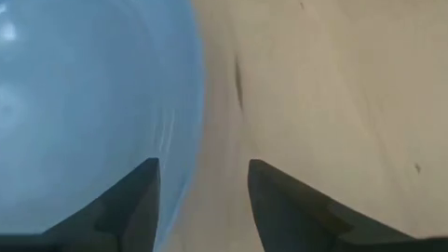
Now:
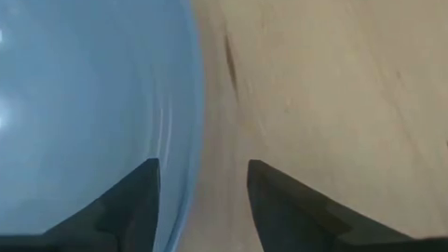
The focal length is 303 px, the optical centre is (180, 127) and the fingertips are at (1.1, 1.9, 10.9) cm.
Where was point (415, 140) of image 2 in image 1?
[390, 162]
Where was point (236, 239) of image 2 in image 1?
[233, 239]
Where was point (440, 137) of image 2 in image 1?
[410, 160]
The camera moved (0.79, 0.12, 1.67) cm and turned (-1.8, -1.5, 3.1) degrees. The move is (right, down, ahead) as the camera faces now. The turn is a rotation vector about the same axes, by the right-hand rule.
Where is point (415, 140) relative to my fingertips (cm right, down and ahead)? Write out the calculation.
Same point in image 1: (390, 162)
Lens distortion: small
Corrected for the turn = (390, 162) rotated by (1.8, 1.5, -3.1) degrees = (403, 141)
Parallax in x = 403 - 415 = -12 px
Pixels from centre = 403 - 180 = 223 px
Depth = (focal length × move right - pixels from centre × move ahead) / parallax = (303 × 0.79 - 223 × 1.67) / (-12) = (239.37 - 372.41) / (-12) = -133.04 / (-12) = 11.1 cm
Right of the camera = (x - centre x) × depth / focal length = (415 - 180) × 11.1 / 303 = 8.6 cm
Down from the camera = (y - centre y) × depth / focal length = (140 - 127) × 11.1 / 303 = 0.5 cm
Offset = (right, down, depth) - fingertips = (8.6, 0.5, 11.1) - (1.1, 1.9, 10.9) = (7.5, -1.4, 0.2) cm
Is that point where the fingertips would close? no
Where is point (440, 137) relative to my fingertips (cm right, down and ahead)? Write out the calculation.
Same point in image 1: (410, 160)
Lens distortion: small
Corrected for the turn = (410, 160) rotated by (1.8, 1.5, -3.1) degrees = (423, 138)
Parallax in x = 423 - 440 = -17 px
Pixels from centre = 423 - 180 = 243 px
Depth = (focal length × move right - pixels from centre × move ahead) / parallax = (303 × 0.79 - 243 × 1.67) / (-17) = (239.37 - 405.81) / (-17) = -166.44 / (-17) = 9.8 cm
Right of the camera = (x - centre x) × depth / focal length = (440 - 180) × 9.8 / 303 = 8.4 cm
Down from the camera = (y - centre y) × depth / focal length = (137 - 127) × 9.8 / 303 = 0.3 cm
Offset = (right, down, depth) - fingertips = (8.4, 0.3, 9.8) - (1.1, 1.9, 10.9) = (7.3, -1.6, -1.1) cm
Is that point where the fingertips would close? no
